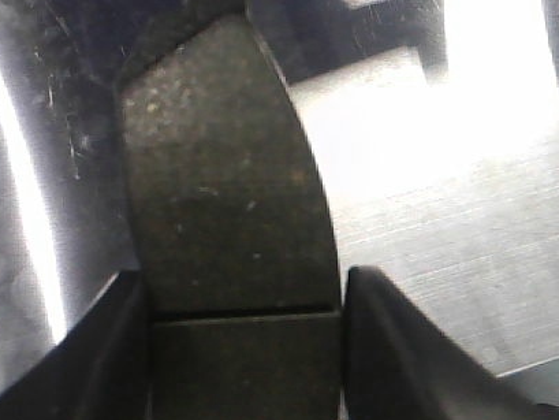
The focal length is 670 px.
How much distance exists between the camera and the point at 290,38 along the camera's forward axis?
346mm

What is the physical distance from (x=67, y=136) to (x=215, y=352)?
0.237 meters

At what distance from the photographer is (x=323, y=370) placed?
11.7 centimetres

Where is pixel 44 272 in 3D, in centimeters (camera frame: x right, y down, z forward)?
(-10.6, 2.8, 30.5)

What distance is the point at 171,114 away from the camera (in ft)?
0.356

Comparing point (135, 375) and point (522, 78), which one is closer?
point (135, 375)

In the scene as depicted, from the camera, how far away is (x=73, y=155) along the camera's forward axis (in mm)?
322

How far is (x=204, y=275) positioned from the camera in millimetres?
112

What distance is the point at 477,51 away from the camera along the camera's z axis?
351 mm

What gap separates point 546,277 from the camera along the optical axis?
1.044 feet

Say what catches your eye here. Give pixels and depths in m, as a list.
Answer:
- shiny steel table (483,203): 0.326 m

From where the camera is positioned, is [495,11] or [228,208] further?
[495,11]

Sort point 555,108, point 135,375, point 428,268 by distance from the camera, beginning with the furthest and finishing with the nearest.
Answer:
point 555,108 → point 428,268 → point 135,375

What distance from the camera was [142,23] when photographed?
345mm

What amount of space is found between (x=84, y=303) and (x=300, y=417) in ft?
0.672

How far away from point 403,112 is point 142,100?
9.69 inches

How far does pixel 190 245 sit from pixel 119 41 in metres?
0.258

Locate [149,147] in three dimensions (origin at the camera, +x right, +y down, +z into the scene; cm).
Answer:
(-2.1, -1.0, 10.8)
